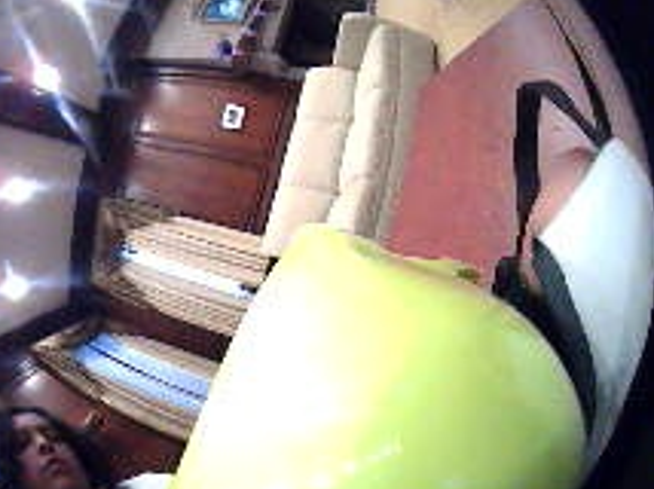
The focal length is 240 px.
Of the spot at pixel (383, 160) and the spot at pixel (160, 172), which has the smaller depth? spot at pixel (383, 160)
From this vantage point, how far off is the spot at pixel (108, 227) in m? 2.89
Camera distance of the spot at pixel (200, 129) in m? 2.89
distance camera the spot at pixel (117, 307)
Use m. 3.13
What's the distance from my viewpoint to the spot at pixel (380, 157) in m? 1.22
depth of the spot at pixel (157, 172)
Use m. 2.90
How far would I have to move to get from the spot at pixel (157, 172) to the spot at pixel (160, 172) in a straight line in m? 0.06
So how far is the spot at pixel (380, 157) from the spot at pixel (108, 227) in m? 4.29
